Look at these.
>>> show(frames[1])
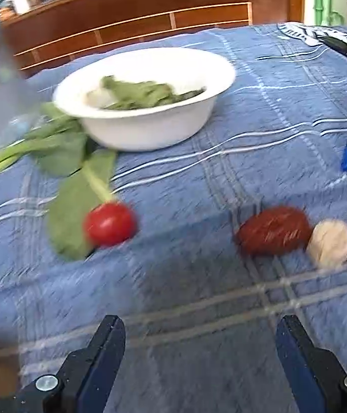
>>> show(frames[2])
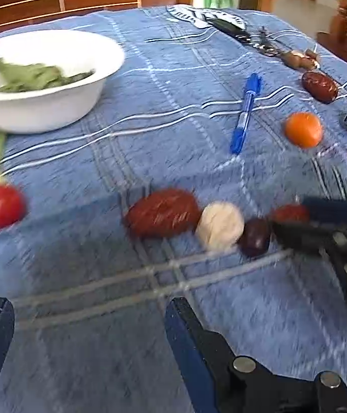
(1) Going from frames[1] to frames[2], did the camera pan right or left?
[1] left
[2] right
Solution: 2
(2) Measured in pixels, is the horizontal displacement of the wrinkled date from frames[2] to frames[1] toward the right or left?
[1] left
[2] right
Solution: 2
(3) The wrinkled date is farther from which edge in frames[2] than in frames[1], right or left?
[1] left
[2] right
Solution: 2
